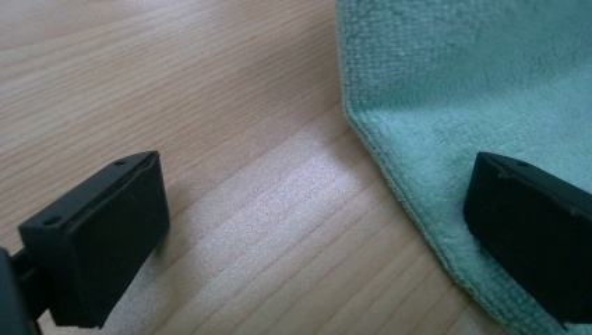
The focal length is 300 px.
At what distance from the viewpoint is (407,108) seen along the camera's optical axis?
97mm

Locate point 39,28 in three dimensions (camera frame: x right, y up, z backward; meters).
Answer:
(-0.107, 0.058, -0.126)

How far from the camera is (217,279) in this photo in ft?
0.291

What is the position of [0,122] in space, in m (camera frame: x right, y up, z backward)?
(-0.106, 0.016, -0.108)

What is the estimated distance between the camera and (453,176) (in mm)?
91

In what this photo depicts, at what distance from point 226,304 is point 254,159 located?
4.6cm

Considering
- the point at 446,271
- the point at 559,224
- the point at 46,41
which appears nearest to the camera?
the point at 559,224

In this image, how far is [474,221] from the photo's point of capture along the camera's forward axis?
0.269 feet

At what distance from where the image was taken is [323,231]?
0.095m

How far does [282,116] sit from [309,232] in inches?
1.71

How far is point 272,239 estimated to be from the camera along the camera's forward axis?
0.094 meters

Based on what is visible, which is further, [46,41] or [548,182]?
[46,41]

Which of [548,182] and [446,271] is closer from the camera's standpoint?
[548,182]

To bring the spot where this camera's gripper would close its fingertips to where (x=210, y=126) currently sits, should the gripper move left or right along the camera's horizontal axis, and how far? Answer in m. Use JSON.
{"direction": "left", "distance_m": 0.041}

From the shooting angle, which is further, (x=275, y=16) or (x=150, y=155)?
(x=275, y=16)

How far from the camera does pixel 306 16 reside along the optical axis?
13.2cm

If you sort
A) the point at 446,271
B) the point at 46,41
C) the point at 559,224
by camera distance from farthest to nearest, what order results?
the point at 46,41 > the point at 446,271 > the point at 559,224

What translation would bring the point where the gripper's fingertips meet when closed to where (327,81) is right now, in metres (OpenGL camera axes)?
(0.002, 0.036, -0.007)

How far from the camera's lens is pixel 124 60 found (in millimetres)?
120

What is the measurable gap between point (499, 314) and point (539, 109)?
7.0 centimetres

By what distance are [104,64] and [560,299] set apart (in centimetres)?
15.7

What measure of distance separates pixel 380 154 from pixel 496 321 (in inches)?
2.08

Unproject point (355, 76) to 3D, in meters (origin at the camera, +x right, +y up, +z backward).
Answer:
(0.018, 0.027, -0.090)

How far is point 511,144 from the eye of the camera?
0.314 feet

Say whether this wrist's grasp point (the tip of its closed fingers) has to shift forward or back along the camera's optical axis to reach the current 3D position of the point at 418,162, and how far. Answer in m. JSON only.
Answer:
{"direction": "back", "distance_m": 0.021}

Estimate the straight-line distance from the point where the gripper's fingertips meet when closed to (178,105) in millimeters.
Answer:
59

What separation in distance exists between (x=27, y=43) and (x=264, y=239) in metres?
0.126
